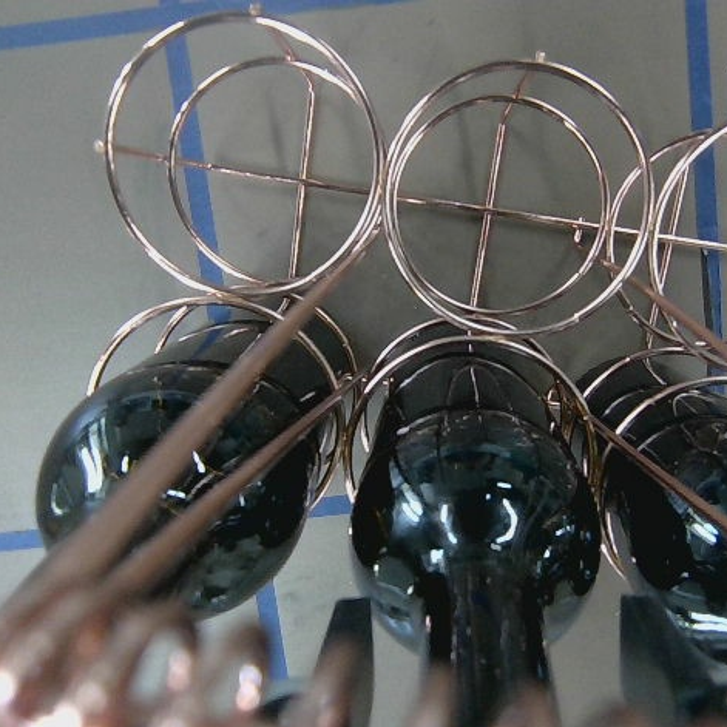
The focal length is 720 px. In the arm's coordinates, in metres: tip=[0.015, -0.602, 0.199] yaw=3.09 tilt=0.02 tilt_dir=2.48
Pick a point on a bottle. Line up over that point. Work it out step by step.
Bottle: pixel (477, 517)
Going straight down, the gripper lands at: (459, 437)
Gap right in the picture: about -0.002 m
Gap up in the picture: about 0.020 m, after correcting for the viewing angle (in raw pixels, the point is below the landing spot)
Picture right, in the arm's axes = (cos(yaw), sin(yaw)) = (cos(3.09), sin(3.09)) = (-0.999, 0.052)
Picture up, in the arm's axes = (-sin(yaw), cos(yaw)) = (-0.052, -0.999)
Move = gap right * picture right + gap up * picture up = -0.002 * (-0.999, 0.052) + 0.020 * (-0.052, -0.999) = (0.001, -0.020) m
Goal = tip + move = (0.015, -0.602) + (0.001, -0.020) = (0.016, -0.622) m
Distance to move = sqrt(0.001^2 + (-0.020)^2) = 0.02002 m
Lined up before moving (within 0.02 m)? 0.02002 >= 0.02, so no
